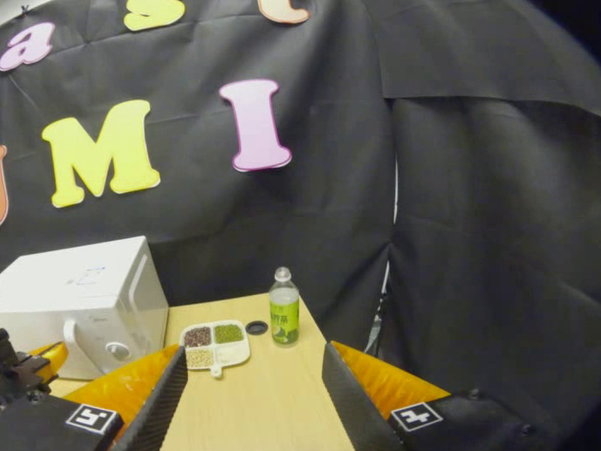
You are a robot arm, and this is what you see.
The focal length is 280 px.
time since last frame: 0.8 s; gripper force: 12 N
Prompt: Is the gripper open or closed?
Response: The gripper is open, with a wide gap between its two fingers.

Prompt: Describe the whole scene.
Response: A gripper with black and orange fingers faces a light wooden table set against black fabric hung with colourful letters. On the table are a white boxy appliance, a divided white dish with small grains or beans, a dark round object and a clear bottle with a green label.

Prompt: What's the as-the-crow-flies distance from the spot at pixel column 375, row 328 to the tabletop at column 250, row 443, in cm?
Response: Estimated: 99.4 centimetres.

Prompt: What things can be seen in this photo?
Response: In view are a white microwave-like appliance, a divided white tray of small grains or beans, a small dark round object, a bottle with a green label, a light wooden table, a black cloth backdrop with colourful letters, and the gripper's fingers.

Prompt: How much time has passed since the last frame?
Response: 0.8 s have passed since the last frame.

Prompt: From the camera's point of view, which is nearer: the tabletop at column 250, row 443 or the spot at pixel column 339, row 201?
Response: The tabletop at column 250, row 443, by the look of it.

